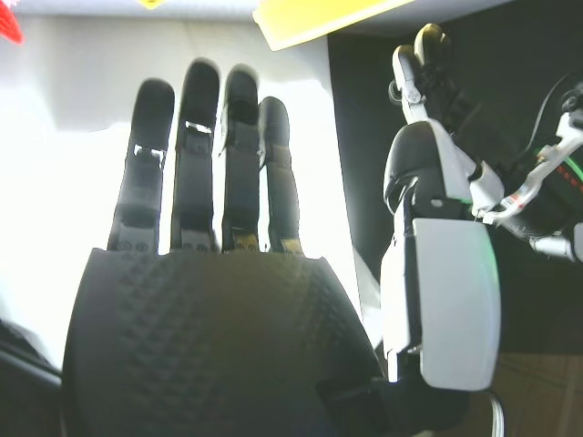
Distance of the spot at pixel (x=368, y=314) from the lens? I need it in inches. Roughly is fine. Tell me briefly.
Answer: The camera sees the spot at pixel (x=368, y=314) at a depth of 28 in.
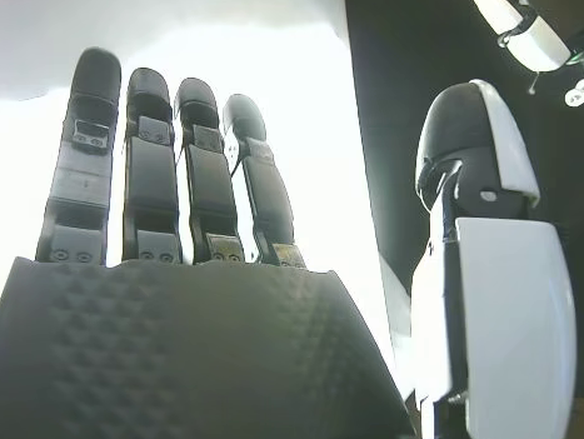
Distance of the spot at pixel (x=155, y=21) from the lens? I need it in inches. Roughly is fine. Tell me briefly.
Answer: The camera sees the spot at pixel (x=155, y=21) at a depth of 16 in.
